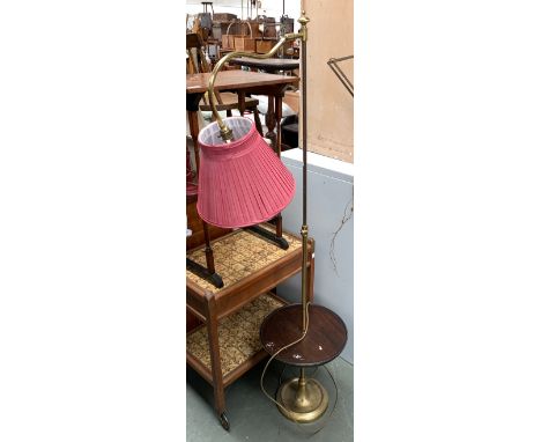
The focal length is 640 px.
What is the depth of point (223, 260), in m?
2.518
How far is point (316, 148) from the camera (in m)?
2.712
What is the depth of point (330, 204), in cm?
263.9
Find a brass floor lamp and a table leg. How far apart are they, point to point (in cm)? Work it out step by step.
Brass floor lamp: pixel (291, 319), depth ≈ 247.5 cm
Table leg: pixel (215, 355), depth ≈ 235.3 cm
Difference in the image plane ≈ 30.7 cm
Depth difference = 247.5 − 235.3 = 12.2 cm
Straight-line distance = √(difference in the image plane² + depth difference²) = √(30.7² + 12.2²) = 33.0 cm
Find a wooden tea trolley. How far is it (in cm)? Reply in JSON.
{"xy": [237, 304], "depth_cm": 238.4}
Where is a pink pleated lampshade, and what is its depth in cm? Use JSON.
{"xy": [241, 177], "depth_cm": 172.6}
